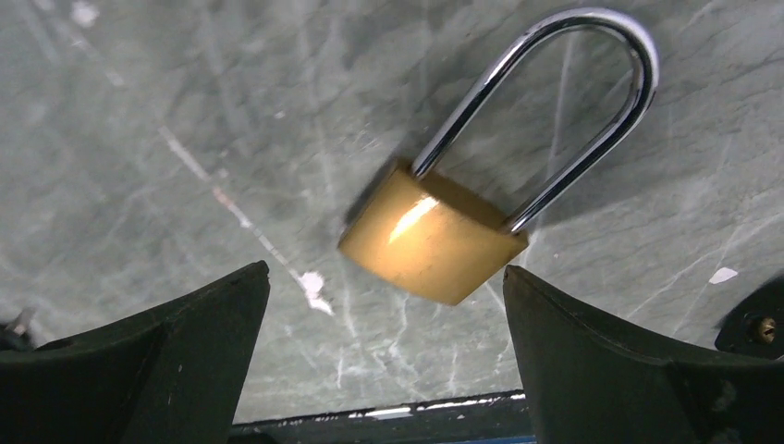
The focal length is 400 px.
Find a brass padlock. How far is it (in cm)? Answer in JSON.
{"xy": [428, 236], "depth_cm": 14.0}
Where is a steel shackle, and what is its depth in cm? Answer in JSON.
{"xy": [600, 18], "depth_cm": 10.5}
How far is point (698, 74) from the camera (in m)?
0.112
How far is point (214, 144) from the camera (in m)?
0.142
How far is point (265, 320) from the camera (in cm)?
21.4
